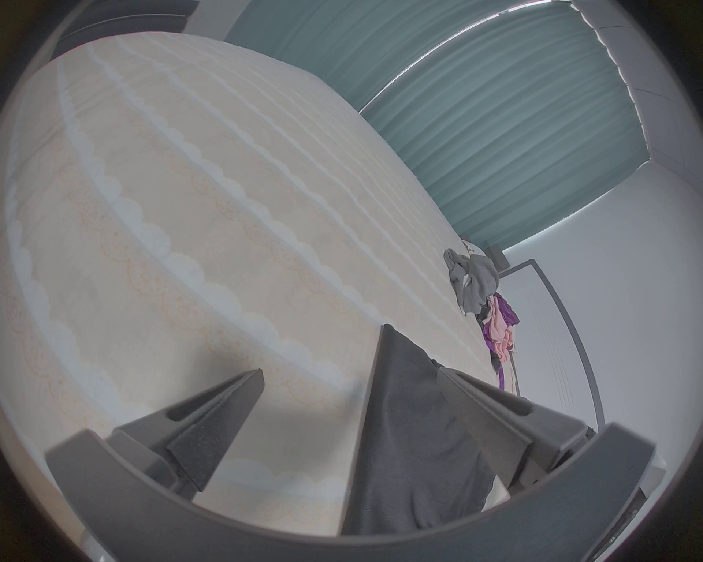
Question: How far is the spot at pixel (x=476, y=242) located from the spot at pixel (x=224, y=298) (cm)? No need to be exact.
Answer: About 195 cm

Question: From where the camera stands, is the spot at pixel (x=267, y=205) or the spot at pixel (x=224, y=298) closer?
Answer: The spot at pixel (x=224, y=298)

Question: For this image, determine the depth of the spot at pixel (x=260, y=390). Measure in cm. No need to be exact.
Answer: About 9 cm

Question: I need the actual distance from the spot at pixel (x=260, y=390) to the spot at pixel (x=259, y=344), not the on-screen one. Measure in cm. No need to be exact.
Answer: About 3 cm

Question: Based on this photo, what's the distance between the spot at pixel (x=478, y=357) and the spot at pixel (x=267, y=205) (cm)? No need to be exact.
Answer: About 54 cm

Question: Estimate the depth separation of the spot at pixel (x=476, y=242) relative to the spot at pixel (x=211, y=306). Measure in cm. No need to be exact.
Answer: About 146 cm

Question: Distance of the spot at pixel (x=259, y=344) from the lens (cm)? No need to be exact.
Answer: About 10 cm

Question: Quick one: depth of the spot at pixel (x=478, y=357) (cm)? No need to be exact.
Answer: About 40 cm

